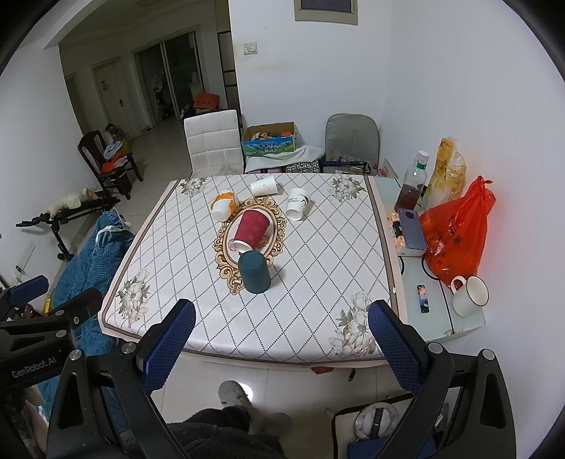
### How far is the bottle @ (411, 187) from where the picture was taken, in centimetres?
Approximately 63.1cm.

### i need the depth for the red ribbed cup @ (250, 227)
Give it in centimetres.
Maybe 61.1cm.

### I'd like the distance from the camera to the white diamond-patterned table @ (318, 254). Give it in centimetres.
Maybe 62.0cm.

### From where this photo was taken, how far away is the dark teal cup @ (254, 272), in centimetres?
Its depth is about 48.4cm.

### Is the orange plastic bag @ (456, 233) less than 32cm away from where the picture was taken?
No.

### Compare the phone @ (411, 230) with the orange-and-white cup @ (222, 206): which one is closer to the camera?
That would be the phone.

